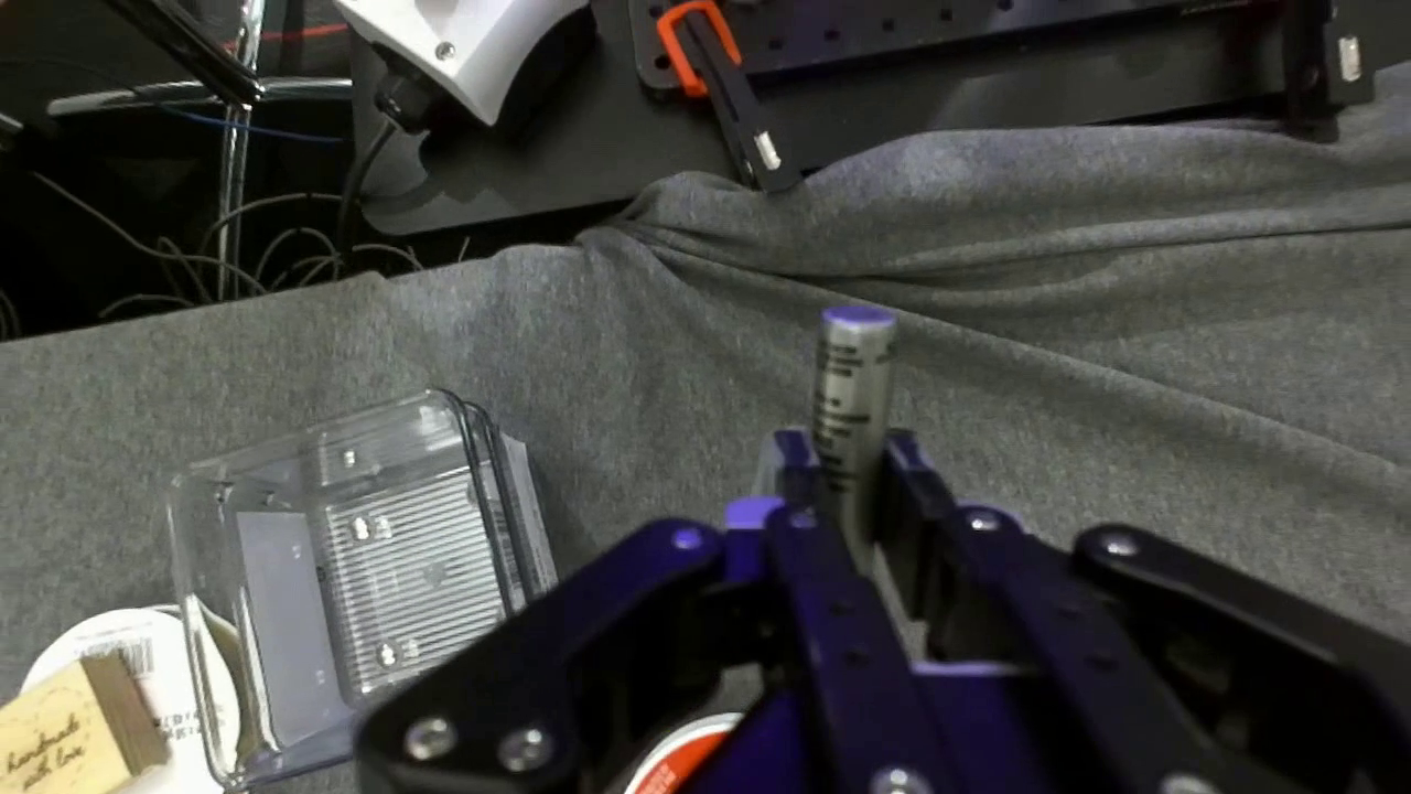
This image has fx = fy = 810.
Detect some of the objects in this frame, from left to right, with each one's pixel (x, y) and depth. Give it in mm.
white round lid: [151, 642]; 331 mm
clear plastic container: [331, 566]; 325 mm
gray cloth: [1197, 338]; 339 mm

